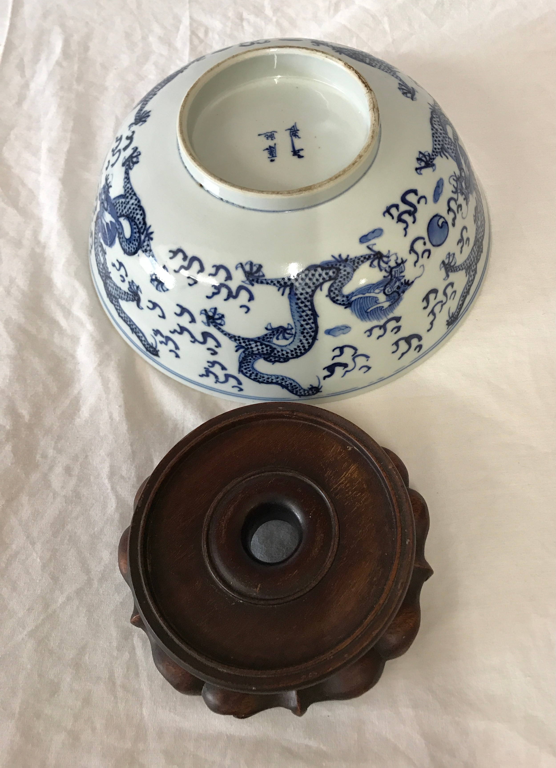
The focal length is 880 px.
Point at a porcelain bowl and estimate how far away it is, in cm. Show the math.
Position in the image: (286, 223)
Endpoints: (93, 233), (485, 214)
Apparent size = √((485 − 93)² + (233 − 214)²) = 392 px
Real size ≈ 20.9 cm
Distance from the camera = focal length × real size ÷ apparent size = 880 × 20.9 ÷ 392 = 46.9 cm
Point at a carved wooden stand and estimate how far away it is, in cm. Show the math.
Position in the image: (288, 597)
Endpoints: (203, 698), (350, 424)
Apparent size = √((350 − 203)² + (698 − 424)²) = 311 px
Real size ≈ 15.5 cm
Distance from the camera = focal length × real size ÷ apparent size = 880 × 15.5 ÷ 311 = 43.9 cm
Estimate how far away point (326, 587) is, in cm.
42.9
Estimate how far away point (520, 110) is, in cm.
62.1
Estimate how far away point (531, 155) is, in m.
0.60
